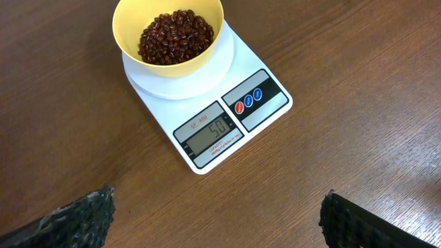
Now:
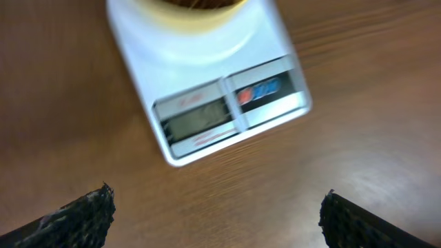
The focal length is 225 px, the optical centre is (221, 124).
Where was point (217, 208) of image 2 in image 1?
[243, 201]
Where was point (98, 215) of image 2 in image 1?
on the gripper
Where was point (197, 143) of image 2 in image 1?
[213, 152]
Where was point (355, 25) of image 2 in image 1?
[314, 28]
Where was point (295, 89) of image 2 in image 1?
[275, 92]
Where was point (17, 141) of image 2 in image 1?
[86, 186]
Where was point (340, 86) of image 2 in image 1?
[317, 77]
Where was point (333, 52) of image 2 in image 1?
[302, 53]
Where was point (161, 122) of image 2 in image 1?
[181, 143]
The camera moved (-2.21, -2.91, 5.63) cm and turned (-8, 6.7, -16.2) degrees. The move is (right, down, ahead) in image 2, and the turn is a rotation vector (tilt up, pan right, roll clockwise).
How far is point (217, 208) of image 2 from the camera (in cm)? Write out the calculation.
Same point in image 1: (243, 201)
Lens distortion: small
Without the rotation = (243, 201) rotated by (8, -6.7, 16.2) degrees = (199, 167)
Disparity in y = 167 − 208 = -41 px
Pixels from centre = 167 − 124 = 43 px
Depth = (focal length × move down − pixels from centre × move ahead) / disparity = (225 × (-2.91) − 43 × 5.63) / (-41) = (-654.75 − 242.09) / (-41) = -896.84 / (-41) = 21.9 cm
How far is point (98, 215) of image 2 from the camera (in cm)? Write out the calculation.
Same point in image 1: it moves with the camera, so can't triangulate
Depth by eye ≈ 8.4 cm
